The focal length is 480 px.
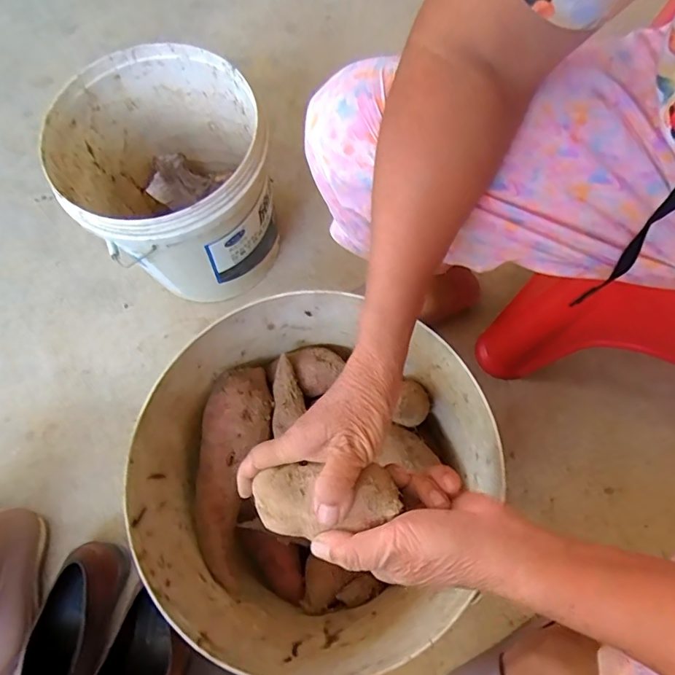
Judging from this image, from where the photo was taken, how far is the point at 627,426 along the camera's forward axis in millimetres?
688

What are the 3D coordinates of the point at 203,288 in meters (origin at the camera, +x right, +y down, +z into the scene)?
(-0.203, -0.074, 0.726)

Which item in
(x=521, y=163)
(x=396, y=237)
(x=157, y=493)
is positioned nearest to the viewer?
(x=396, y=237)

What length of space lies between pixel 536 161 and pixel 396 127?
0.118 m

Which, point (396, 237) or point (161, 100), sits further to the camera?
point (161, 100)

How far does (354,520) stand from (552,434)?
0.490m

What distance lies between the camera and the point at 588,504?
2.167ft

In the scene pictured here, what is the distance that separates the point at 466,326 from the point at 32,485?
68.2 cm

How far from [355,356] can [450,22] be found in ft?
0.651

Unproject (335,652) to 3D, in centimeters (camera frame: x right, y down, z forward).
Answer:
(-0.2, 26.4, 40.3)

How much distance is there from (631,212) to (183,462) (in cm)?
45.7

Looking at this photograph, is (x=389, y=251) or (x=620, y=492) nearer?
(x=389, y=251)

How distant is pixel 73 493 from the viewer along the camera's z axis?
69.2 centimetres

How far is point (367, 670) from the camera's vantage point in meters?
0.348

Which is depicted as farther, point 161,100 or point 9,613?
point 161,100

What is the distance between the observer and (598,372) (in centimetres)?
71.0

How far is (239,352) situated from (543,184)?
0.323 metres

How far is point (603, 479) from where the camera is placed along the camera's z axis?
67.0 centimetres

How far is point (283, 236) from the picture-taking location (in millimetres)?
825

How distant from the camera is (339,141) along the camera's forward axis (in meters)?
0.341

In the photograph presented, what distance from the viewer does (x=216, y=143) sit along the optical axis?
74.4 cm

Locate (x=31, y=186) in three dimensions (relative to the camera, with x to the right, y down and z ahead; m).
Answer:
(-0.534, -0.263, 0.839)

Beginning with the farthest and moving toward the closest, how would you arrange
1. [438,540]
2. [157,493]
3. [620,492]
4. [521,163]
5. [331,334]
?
1. [620,492]
2. [331,334]
3. [157,493]
4. [521,163]
5. [438,540]
